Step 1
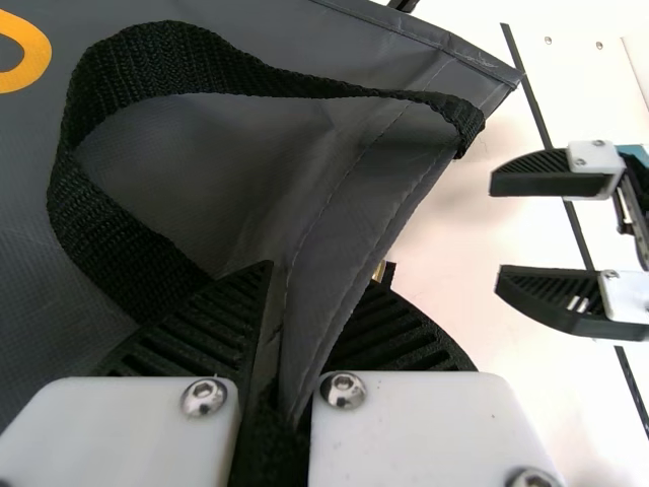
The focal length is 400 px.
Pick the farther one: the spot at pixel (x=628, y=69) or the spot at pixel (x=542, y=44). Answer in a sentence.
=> Comparing the spot at pixel (x=542, y=44) and the spot at pixel (x=628, y=69), the more distant object is the spot at pixel (x=628, y=69).
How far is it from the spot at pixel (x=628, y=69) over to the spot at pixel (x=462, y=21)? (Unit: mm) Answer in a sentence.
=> A string stretched from the spot at pixel (x=628, y=69) to the spot at pixel (x=462, y=21) would measure 372mm.
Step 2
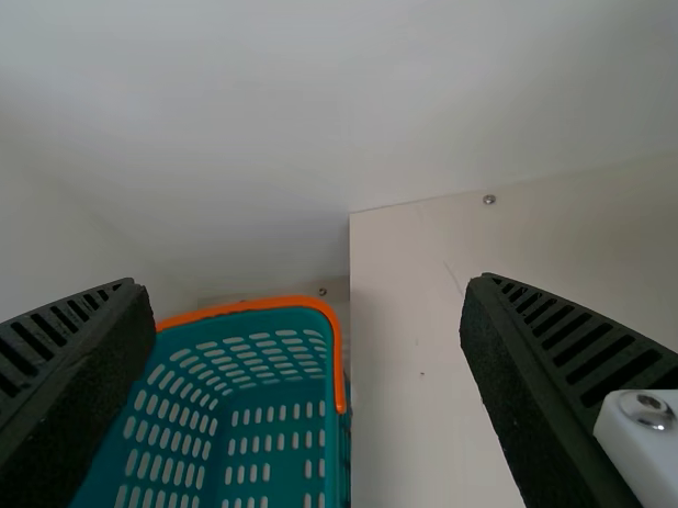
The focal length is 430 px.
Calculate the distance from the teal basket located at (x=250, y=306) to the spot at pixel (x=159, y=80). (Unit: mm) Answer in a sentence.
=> The actual distance between the teal basket located at (x=250, y=306) and the spot at pixel (x=159, y=80) is close to 252mm.
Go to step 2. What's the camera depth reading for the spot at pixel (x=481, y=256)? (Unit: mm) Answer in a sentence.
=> Along the camera's viewing axis, the spot at pixel (x=481, y=256) is 470mm out.
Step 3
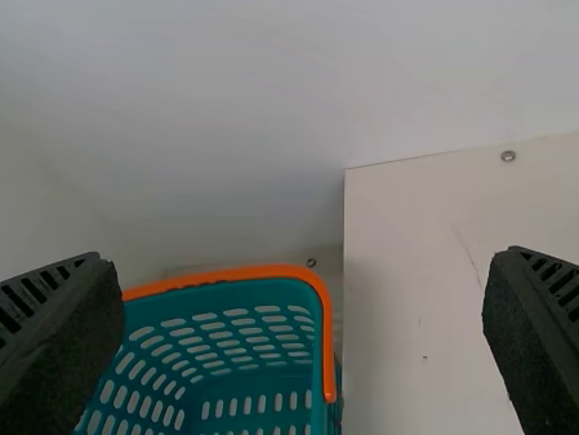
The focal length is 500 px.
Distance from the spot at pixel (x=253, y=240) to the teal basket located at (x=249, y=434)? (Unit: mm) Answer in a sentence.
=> The real-world distance between the teal basket located at (x=249, y=434) and the spot at pixel (x=253, y=240) is approximately 246mm.
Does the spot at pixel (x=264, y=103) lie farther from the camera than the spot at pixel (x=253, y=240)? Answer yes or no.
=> no
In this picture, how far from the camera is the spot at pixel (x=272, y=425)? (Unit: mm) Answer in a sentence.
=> Measured from the camera, the spot at pixel (x=272, y=425) is 567mm away.
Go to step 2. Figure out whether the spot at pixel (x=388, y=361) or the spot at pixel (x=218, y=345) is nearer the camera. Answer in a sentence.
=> For the spot at pixel (x=218, y=345) versus the spot at pixel (x=388, y=361), closer to the camera is the spot at pixel (x=388, y=361).
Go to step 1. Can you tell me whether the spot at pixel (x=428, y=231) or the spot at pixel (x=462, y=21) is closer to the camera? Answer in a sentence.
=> Between the spot at pixel (x=428, y=231) and the spot at pixel (x=462, y=21), the lens is nearest to the spot at pixel (x=428, y=231).
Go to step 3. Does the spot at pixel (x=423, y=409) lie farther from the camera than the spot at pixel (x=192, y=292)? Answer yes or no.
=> no
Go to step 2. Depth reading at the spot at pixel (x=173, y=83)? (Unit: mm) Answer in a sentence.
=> Along the camera's viewing axis, the spot at pixel (x=173, y=83) is 430mm out.
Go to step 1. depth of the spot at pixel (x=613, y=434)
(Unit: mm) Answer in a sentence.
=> The camera is separated from the spot at pixel (x=613, y=434) by 444mm.
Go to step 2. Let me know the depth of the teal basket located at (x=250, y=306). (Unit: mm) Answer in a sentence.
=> The teal basket located at (x=250, y=306) sits 475mm from the camera.
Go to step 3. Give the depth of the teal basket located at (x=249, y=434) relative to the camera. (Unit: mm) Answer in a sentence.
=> The z-distance from the camera to the teal basket located at (x=249, y=434) is 569mm.
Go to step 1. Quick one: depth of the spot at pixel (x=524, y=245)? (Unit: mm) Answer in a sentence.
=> Measured from the camera, the spot at pixel (x=524, y=245) is 449mm away.
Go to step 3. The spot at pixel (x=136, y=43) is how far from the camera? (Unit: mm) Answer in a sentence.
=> From where the picture was taken, the spot at pixel (x=136, y=43) is about 469mm away.
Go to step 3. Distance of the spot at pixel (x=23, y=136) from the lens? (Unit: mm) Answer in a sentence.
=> The spot at pixel (x=23, y=136) appears at a camera distance of 581mm.
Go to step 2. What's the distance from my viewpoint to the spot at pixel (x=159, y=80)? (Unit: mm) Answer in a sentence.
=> In camera coordinates, the spot at pixel (x=159, y=80) has a depth of 428mm.
